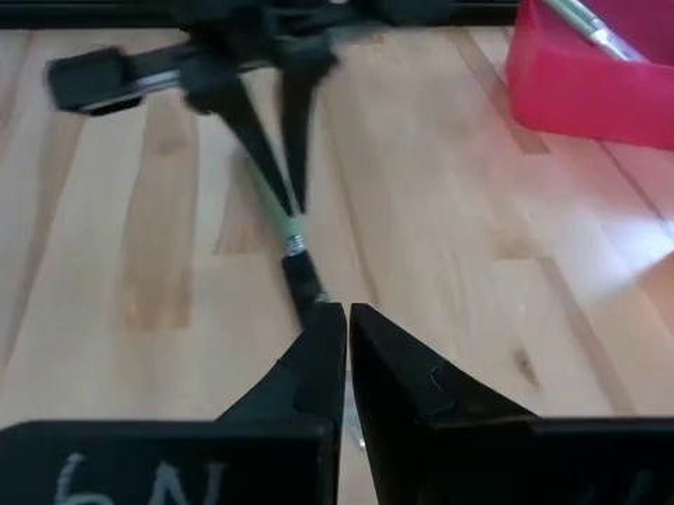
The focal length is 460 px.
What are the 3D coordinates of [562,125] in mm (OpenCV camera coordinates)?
(175, -99, 366)

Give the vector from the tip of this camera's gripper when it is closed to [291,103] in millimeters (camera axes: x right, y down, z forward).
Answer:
(-26, -89, 108)

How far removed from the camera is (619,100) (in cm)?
34.3

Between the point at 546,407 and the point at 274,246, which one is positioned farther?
the point at 274,246

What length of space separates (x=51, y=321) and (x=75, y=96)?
0.117 metres

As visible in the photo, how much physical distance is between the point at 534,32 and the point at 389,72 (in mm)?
120

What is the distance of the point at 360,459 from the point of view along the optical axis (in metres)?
0.205

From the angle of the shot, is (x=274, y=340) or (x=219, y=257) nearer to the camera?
(x=274, y=340)

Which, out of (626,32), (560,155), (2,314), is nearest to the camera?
(2,314)

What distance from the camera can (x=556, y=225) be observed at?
12.18 inches

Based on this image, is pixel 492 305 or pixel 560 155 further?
pixel 560 155

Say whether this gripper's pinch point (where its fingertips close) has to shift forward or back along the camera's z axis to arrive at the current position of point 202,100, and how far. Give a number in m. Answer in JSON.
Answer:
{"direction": "forward", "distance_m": 0.093}

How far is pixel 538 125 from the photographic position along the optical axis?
371mm

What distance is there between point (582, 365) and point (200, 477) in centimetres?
25.6

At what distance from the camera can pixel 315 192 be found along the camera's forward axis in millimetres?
308

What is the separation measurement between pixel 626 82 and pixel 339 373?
357mm

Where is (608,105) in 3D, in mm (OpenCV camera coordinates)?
(200, -108, 348)

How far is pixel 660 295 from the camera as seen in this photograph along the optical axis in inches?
11.05

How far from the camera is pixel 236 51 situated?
0.209 m

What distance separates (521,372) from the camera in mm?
240

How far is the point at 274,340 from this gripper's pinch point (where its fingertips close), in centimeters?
13.6

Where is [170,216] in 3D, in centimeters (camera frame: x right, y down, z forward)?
(-10.4, -2.2, 28.2)

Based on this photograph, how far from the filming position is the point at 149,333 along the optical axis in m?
0.232

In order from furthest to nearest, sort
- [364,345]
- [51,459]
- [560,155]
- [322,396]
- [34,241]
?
1. [560,155]
2. [34,241]
3. [364,345]
4. [322,396]
5. [51,459]

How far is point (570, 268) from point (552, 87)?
144 millimetres

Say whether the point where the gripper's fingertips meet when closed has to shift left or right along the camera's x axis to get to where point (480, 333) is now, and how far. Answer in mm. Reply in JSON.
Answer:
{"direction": "right", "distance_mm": 73}

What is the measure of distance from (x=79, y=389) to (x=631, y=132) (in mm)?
411
